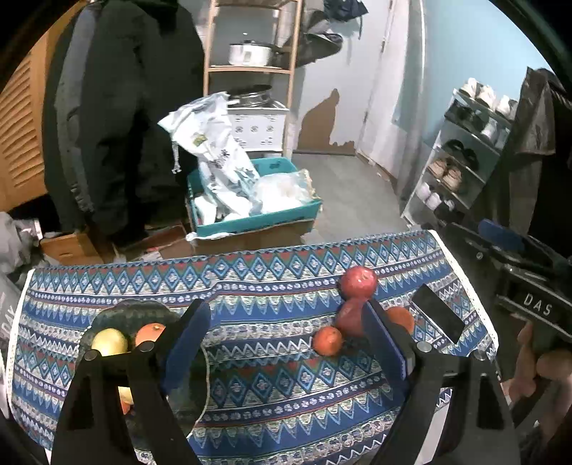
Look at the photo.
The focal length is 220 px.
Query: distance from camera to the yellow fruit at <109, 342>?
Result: 22.3 cm
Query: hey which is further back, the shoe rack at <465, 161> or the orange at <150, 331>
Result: The shoe rack
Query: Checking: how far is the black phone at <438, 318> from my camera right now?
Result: 36.8 cm
